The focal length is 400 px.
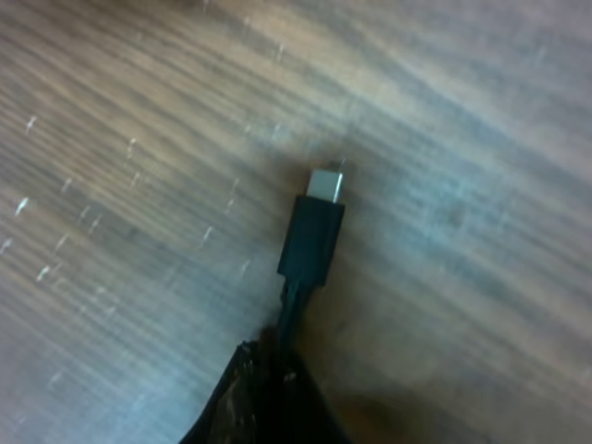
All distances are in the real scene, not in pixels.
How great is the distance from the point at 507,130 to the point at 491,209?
0.064ft

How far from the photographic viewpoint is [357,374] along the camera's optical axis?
0.101m

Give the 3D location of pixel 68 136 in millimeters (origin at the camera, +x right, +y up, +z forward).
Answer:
(-63, 24, 107)

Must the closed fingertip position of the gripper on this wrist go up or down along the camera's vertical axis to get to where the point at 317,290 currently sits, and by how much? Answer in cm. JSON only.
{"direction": "up", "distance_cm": 1.7}

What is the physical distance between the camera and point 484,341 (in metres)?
0.099

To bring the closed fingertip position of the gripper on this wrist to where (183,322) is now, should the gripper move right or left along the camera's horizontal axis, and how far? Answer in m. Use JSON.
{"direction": "left", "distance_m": 0.026}

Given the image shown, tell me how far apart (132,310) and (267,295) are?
0.121ft

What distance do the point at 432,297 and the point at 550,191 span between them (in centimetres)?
3.8

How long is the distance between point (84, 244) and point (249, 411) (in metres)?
0.071

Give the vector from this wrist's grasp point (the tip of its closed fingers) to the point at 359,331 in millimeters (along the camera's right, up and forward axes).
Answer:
(20, 7, 6)

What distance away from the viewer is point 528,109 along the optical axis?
9.9cm

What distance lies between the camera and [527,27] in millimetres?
99

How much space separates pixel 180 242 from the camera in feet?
0.343

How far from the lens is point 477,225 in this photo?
0.099 meters

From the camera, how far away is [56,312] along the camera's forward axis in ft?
0.352

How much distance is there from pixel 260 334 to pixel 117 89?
0.076 meters

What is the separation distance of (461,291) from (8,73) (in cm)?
13.6

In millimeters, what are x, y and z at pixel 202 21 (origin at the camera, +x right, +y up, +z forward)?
(-25, 53, 104)

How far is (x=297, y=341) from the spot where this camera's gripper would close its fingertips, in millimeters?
9

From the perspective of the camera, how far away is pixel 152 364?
105 millimetres

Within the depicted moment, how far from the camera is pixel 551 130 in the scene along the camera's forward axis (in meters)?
0.098

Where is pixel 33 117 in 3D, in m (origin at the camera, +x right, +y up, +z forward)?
(-0.073, 0.029, 0.108)
